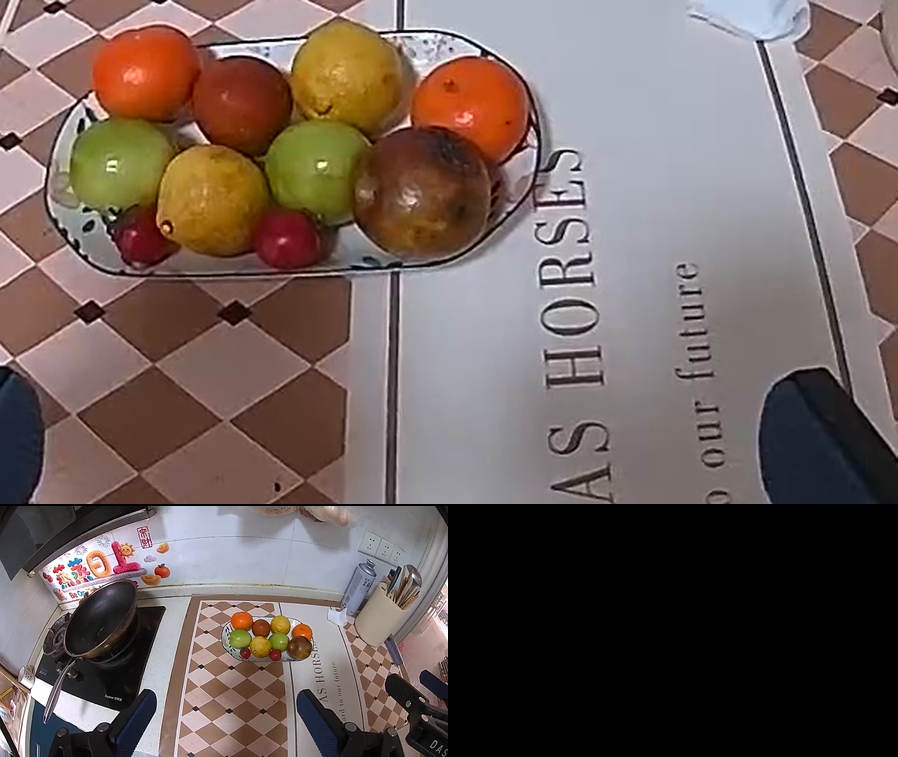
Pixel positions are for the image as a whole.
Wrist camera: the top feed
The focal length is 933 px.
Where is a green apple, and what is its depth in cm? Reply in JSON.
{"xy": [121, 162], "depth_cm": 48.1}
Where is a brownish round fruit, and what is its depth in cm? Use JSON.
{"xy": [423, 189], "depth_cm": 42.6}
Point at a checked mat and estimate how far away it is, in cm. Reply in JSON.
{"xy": [165, 449], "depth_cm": 43.4}
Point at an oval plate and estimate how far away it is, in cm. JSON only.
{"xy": [73, 217], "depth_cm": 50.0}
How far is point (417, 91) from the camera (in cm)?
49.5
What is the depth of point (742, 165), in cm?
50.4
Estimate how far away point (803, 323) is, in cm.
44.0
